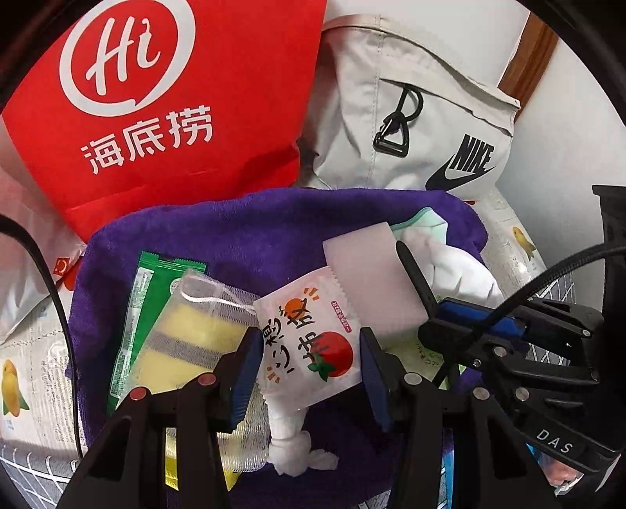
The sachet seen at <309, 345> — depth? About 11.4cm
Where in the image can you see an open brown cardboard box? No open brown cardboard box in this image
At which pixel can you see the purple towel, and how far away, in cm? <274, 231>, 18.5cm
